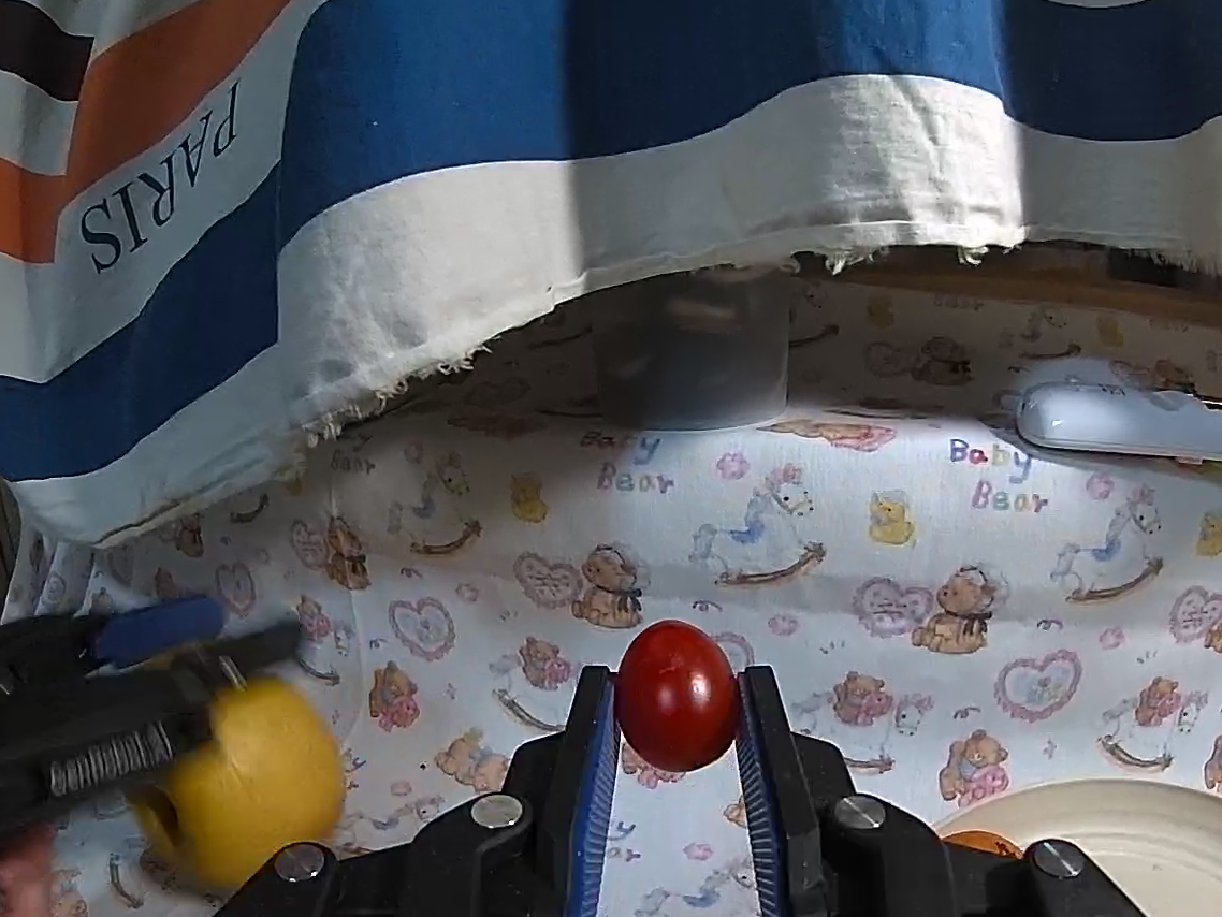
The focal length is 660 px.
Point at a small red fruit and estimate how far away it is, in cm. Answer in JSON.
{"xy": [678, 696], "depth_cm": 10.9}
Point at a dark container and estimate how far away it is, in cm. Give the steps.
Position in the image: (693, 361)
Endpoints: (594, 349), (789, 349)
Size in the image = 789 - 594 = 195 px
True size ≈ 7.7 cm
Distance from the camera = focal length · true size / size in the image = 660 · 7.7 / 195 = 26.1 cm
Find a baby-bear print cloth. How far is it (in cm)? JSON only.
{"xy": [784, 564], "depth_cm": 23.2}
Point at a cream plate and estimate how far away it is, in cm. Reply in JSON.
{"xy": [1139, 849], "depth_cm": 17.7}
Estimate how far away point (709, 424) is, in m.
0.244
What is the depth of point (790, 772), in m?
0.086
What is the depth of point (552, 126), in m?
0.168
